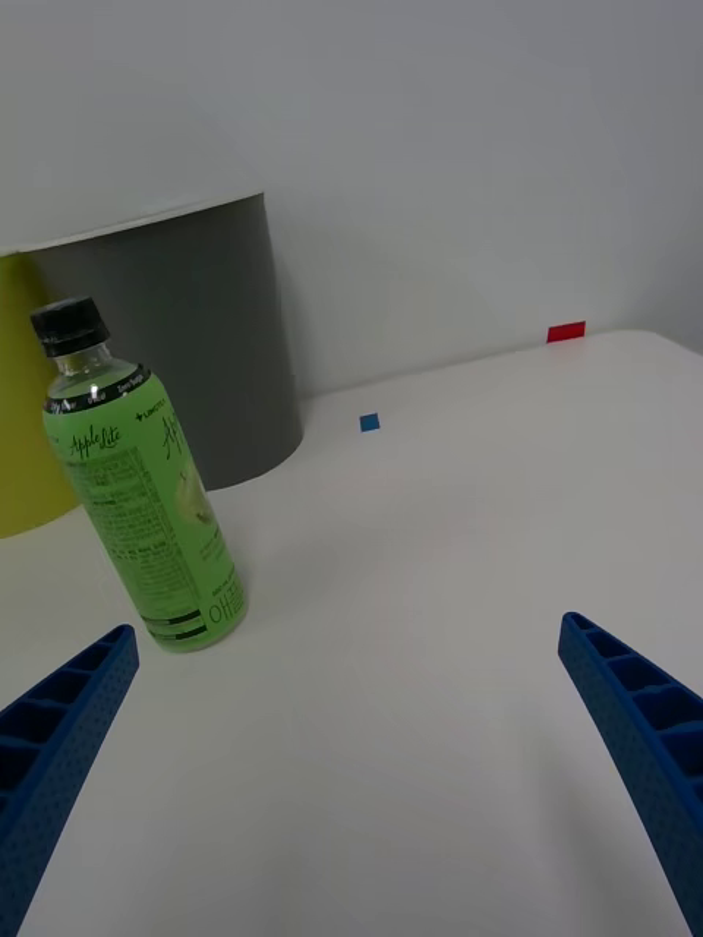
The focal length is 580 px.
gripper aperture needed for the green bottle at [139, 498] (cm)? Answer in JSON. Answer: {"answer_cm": 6.1}
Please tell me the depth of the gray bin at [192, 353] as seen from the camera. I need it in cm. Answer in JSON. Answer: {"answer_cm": 45.3}
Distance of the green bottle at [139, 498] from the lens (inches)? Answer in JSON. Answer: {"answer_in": 11.6}
